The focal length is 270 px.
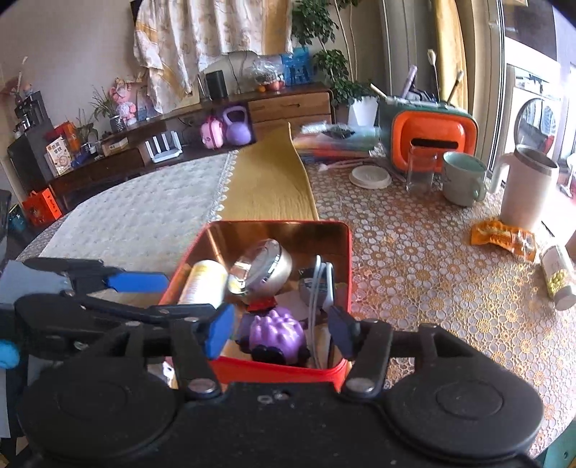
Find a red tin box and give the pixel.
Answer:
[344, 252]

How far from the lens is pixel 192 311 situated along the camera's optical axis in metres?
0.169

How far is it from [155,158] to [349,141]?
1718mm

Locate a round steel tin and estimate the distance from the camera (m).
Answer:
(261, 268), 0.277 m

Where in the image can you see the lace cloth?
[414, 259]

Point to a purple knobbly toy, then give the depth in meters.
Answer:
[277, 329], 0.219 meters

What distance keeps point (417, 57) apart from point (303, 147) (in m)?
1.277

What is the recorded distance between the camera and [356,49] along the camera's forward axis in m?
1.339

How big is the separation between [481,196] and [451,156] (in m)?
0.109

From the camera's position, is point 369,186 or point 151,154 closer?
point 369,186

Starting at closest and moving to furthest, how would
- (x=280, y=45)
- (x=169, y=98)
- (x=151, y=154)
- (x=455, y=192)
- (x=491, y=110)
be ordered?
1. (x=455, y=192)
2. (x=491, y=110)
3. (x=280, y=45)
4. (x=169, y=98)
5. (x=151, y=154)

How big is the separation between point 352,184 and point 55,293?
19.18 inches

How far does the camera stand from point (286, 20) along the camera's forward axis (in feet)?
4.095

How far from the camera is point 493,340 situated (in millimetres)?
216

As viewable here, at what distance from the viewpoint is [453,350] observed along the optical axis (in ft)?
0.225

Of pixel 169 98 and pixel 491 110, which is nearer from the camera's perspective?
pixel 491 110

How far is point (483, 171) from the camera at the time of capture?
1.174ft

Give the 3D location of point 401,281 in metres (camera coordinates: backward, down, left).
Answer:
(-0.306, 0.044, -0.146)

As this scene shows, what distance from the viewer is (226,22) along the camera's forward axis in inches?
49.85

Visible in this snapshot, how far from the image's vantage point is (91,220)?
56.3 cm

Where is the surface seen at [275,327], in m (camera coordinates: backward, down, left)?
(-0.221, 0.070, 0.006)
